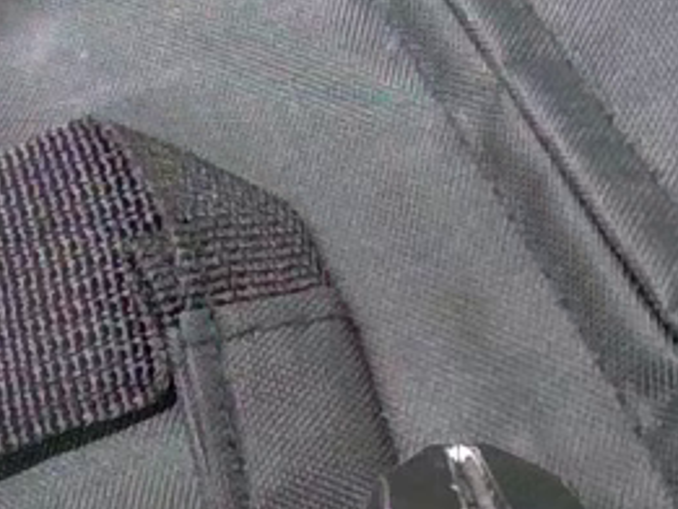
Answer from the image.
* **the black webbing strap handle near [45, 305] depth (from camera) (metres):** 0.119
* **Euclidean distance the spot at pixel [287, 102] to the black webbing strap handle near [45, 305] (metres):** 0.040
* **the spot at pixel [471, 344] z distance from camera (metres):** 0.108
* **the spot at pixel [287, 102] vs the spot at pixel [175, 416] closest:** spot at pixel [175, 416]
